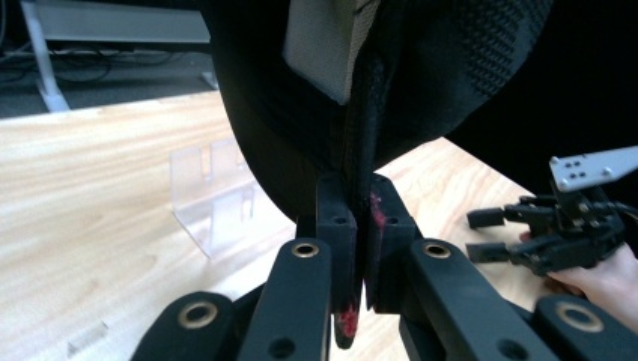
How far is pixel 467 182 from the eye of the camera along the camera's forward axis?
0.497 meters

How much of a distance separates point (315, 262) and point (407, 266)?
0.023 metres

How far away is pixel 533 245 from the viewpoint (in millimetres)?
324

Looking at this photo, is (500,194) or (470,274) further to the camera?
(500,194)

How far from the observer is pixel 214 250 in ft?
0.924

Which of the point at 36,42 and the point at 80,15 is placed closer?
the point at 36,42

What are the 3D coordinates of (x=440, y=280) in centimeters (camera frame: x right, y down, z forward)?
(2.3, 1.9, 6.3)

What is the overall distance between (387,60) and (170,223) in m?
0.279

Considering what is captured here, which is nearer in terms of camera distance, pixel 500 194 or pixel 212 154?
pixel 212 154

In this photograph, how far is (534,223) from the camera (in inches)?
14.38

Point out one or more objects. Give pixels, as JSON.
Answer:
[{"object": "bag", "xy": [420, 83]}, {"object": "pale cloth tag", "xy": [324, 45]}, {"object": "clear plastic stand", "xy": [214, 193]}]

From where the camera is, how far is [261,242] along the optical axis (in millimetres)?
310

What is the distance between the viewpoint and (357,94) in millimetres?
79

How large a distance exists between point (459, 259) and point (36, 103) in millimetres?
1764

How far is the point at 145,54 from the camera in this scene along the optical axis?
1.920 meters

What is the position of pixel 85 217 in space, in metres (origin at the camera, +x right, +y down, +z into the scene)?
(-0.203, 0.032, 0.280)

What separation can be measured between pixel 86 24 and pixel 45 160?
1402 millimetres

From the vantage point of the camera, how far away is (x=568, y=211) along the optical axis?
0.319m
